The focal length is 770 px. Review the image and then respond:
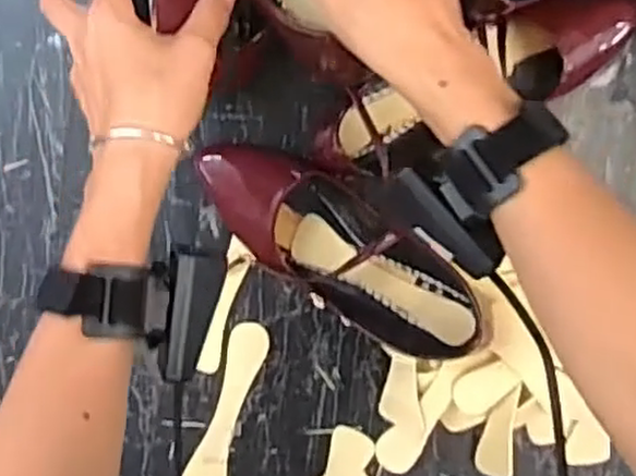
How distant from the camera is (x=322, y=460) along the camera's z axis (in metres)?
0.62

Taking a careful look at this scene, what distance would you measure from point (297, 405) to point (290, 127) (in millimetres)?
219

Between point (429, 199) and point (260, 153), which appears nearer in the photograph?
point (429, 199)

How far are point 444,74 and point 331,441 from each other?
1.168 ft

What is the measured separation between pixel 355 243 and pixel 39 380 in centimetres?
28.5

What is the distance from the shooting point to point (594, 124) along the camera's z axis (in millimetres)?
592

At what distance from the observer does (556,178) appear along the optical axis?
0.35 m

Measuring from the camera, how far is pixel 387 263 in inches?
22.57

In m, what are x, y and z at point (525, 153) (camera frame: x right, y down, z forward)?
(0.089, -0.038, 0.350)

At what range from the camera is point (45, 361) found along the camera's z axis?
1.123ft

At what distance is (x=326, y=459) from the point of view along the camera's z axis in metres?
0.62

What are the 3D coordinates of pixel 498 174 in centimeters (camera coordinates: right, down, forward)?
(7.8, -2.8, 35.3)

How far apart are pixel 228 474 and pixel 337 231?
0.22 m

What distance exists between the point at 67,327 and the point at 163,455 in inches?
12.16

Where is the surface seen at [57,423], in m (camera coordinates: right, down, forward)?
(-0.118, 0.084, 0.339)

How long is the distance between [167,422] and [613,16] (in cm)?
45.0

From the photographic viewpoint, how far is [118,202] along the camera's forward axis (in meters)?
0.36

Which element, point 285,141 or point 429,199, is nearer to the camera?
point 429,199

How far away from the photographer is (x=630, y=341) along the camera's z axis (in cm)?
33.9

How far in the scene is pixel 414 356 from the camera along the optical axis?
0.59m
